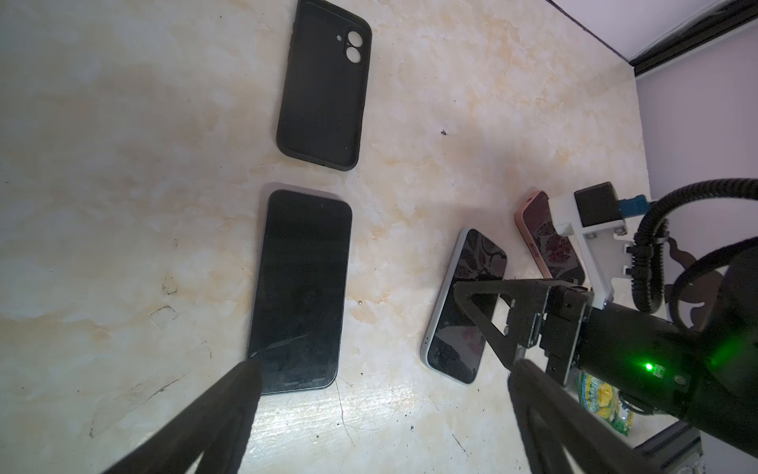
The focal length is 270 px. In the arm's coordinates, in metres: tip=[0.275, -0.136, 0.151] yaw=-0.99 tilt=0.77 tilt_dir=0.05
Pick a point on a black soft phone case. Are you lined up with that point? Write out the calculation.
Black soft phone case: at (325, 81)
Going straight down, the gripper lands at: (306, 322)
Error right in the image: about 0.008 m
Error up in the image: about 0.204 m
Image right, in the arm's axes = (cos(yaw), sin(yaw)) = (cos(-0.99), sin(-0.99)) = (0.549, -0.836)
Image up, in the arm's axes = (-sin(yaw), cos(yaw)) = (0.836, 0.549)
Move = error right * image right + error up * image up = 0.008 * (0.549, -0.836) + 0.204 * (0.836, 0.549) = (0.175, 0.105) m
New position = tip + move = (0.275, -0.136) + (0.175, 0.105) = (0.450, -0.031) m
Length of the move = sqrt(0.175^2 + 0.105^2) = 0.204 m
Lined up (within 0.02 m)? 0.204 >= 0.02, so no
